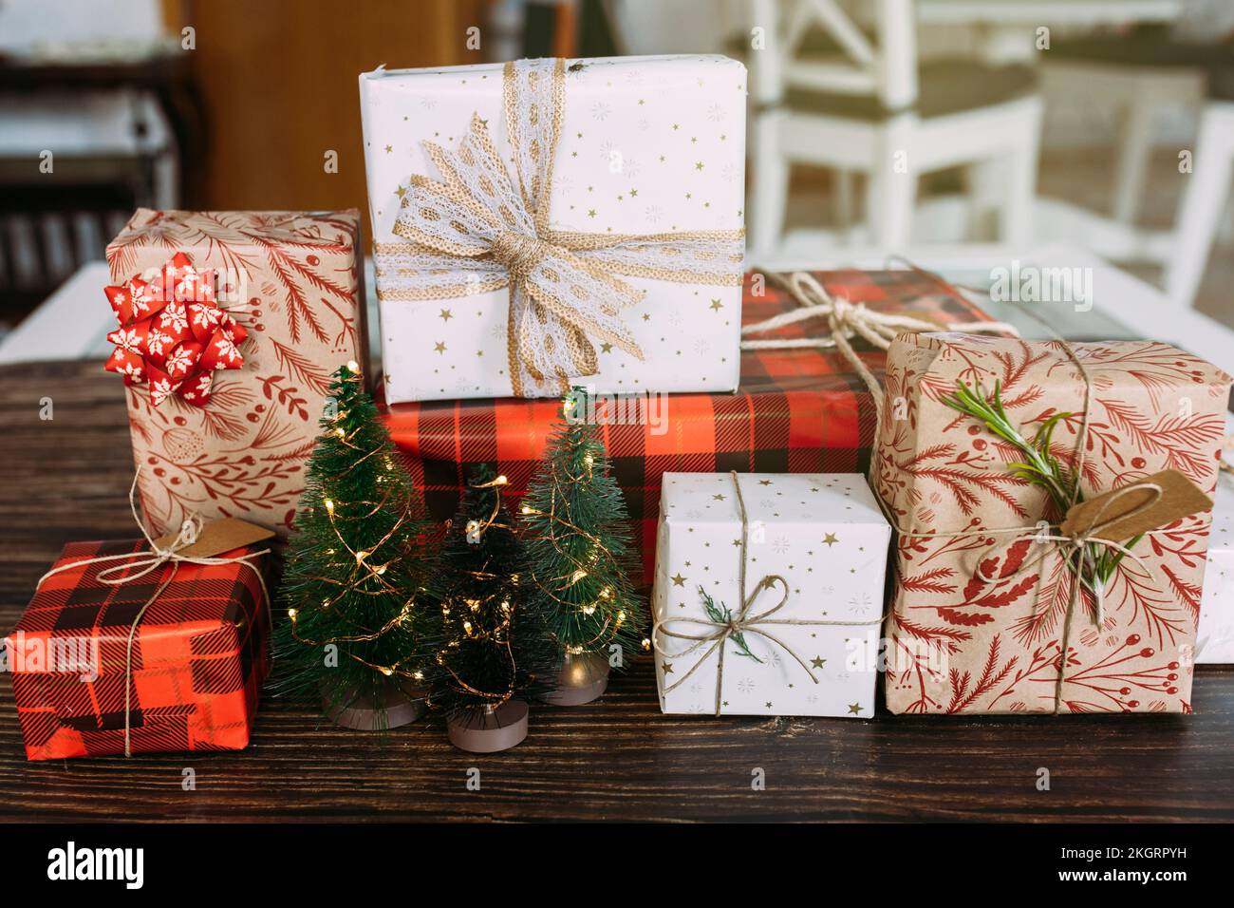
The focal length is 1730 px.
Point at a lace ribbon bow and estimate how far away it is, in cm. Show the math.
Pixel: (527, 247)
Edge pixels: (414, 176), (737, 284)
Apparent size = √((737 - 414)² + (284 - 176)²) = 341 px
True size ≈ 19.5 cm
Depth = focal length · true size / apparent size = 1730 · 19.5 / 341 = 98.9 cm
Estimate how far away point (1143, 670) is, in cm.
93.9
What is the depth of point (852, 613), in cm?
92.7
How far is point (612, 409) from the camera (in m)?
1.013
